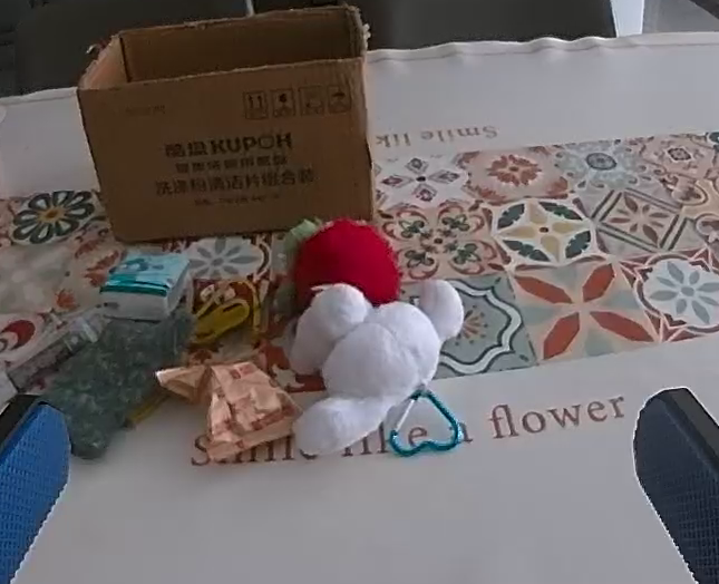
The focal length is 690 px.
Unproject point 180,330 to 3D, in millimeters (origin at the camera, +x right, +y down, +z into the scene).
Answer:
(-120, 27, 451)

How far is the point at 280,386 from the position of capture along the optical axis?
434 millimetres

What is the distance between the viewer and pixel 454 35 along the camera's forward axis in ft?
3.075

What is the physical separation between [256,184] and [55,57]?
0.558 m

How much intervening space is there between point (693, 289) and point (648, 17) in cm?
315.7

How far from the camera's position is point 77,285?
1.832ft

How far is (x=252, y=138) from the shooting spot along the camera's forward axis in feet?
1.738

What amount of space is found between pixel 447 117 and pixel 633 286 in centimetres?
32.7

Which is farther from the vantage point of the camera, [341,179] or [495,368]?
[341,179]

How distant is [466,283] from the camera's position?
0.528m

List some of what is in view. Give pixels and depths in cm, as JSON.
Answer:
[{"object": "cardboard box", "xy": [230, 140], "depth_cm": 52.9}]

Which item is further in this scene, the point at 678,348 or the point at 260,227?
the point at 260,227

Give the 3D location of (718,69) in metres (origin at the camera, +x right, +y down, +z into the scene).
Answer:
(0.490, -0.286, 0.805)

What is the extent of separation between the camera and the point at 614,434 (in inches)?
16.07

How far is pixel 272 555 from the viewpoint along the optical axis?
14.37 inches

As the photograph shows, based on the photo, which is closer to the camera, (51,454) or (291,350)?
(51,454)

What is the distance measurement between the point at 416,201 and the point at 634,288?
0.215m

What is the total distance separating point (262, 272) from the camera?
55.8 cm
